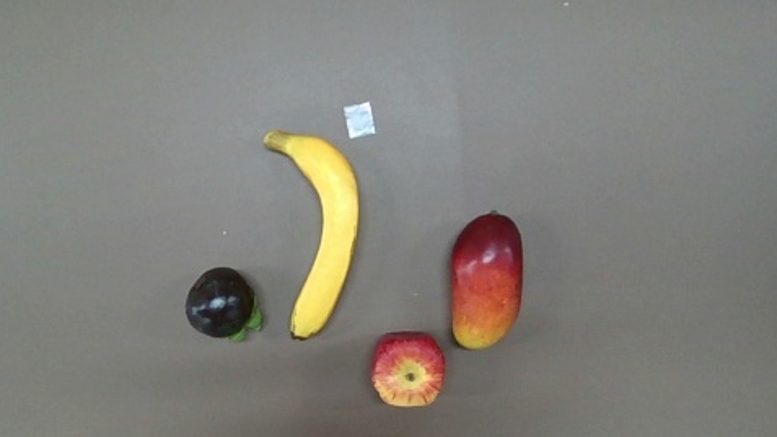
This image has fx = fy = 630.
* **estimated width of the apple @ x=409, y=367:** 6.3 cm
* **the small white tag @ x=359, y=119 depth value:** 58.4 cm
